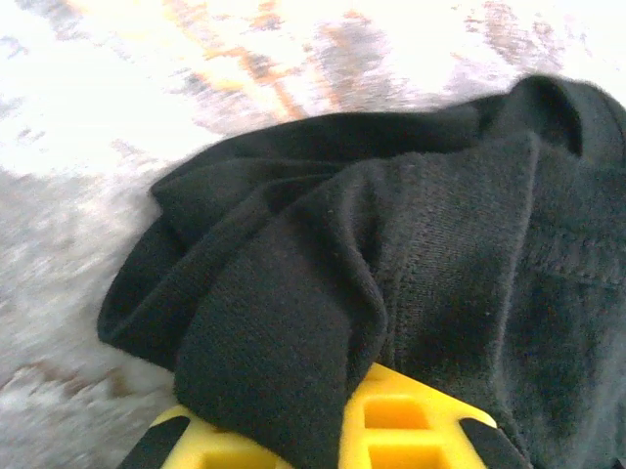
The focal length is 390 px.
farther of the surface at (349, 98) and the surface at (463, 364): surface at (349, 98)
d(the surface at (112, 191), the surface at (67, 92)) (centimeters): 1.9
depth reading for the surface at (67, 92) (centimeters): 6.9
the surface at (350, 335) depth (centimeters): 6.8
